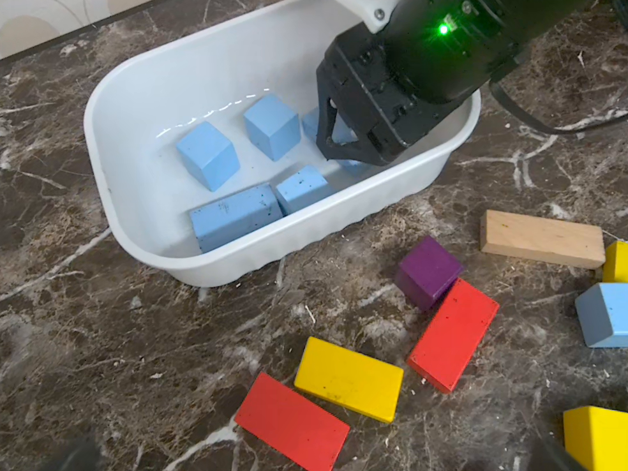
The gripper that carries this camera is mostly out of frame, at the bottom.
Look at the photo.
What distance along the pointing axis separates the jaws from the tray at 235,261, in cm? 15.4
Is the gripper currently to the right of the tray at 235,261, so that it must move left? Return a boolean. true
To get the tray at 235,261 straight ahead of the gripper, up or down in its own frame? down
